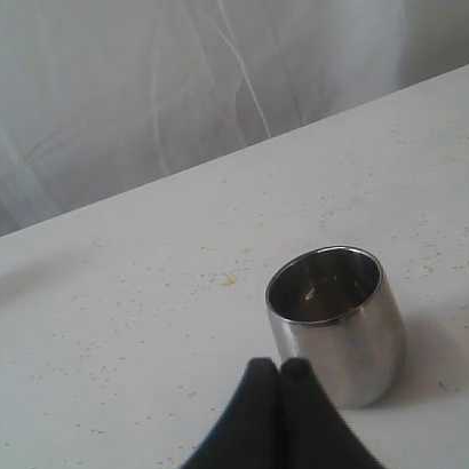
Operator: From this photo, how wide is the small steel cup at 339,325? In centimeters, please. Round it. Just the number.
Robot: 7
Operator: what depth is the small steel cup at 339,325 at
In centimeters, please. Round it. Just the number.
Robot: 29
